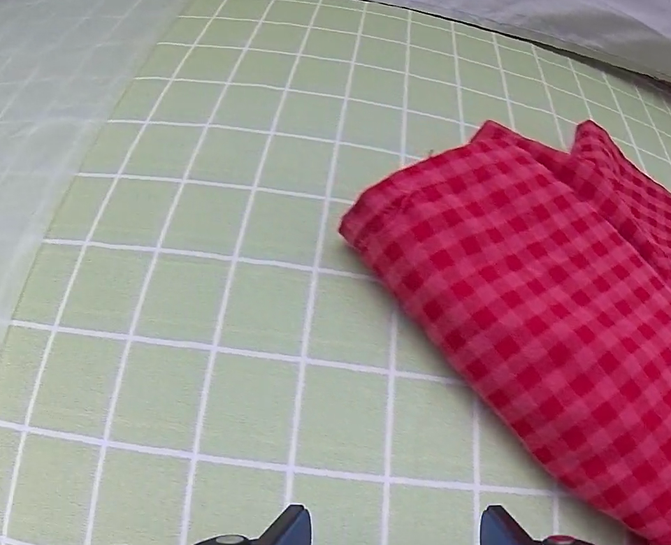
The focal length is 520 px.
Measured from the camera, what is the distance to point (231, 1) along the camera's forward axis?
0.396 meters

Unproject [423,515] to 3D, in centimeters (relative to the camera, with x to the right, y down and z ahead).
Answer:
(3.4, 9.4, 18.7)

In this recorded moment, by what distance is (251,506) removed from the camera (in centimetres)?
18.1

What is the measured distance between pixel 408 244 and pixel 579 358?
0.085m

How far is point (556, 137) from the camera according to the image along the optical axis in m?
0.347

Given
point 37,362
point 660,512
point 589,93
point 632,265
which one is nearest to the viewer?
point 660,512

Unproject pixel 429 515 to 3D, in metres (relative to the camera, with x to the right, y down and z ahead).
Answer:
(0.036, 0.094, 0.187)

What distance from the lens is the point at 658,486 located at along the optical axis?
0.565 feet

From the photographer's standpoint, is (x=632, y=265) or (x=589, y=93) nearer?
(x=632, y=265)

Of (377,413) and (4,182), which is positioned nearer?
(377,413)

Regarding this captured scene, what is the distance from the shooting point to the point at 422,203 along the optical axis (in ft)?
0.753

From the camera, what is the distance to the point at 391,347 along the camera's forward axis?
0.749ft

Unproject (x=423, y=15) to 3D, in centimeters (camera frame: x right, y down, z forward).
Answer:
(6.8, -23.2, 42.3)

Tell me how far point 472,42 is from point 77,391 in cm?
38.8

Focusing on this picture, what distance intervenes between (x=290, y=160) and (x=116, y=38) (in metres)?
0.198

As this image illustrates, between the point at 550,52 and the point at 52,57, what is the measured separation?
415mm

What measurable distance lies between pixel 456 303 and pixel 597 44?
36.2 centimetres

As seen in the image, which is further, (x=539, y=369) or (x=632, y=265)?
(x=632, y=265)

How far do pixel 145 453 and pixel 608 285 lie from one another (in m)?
0.216

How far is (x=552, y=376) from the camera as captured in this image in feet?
0.633

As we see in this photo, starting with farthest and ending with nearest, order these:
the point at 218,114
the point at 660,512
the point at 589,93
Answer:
1. the point at 589,93
2. the point at 218,114
3. the point at 660,512

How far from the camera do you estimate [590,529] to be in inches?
7.48

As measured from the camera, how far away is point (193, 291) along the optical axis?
0.231 metres
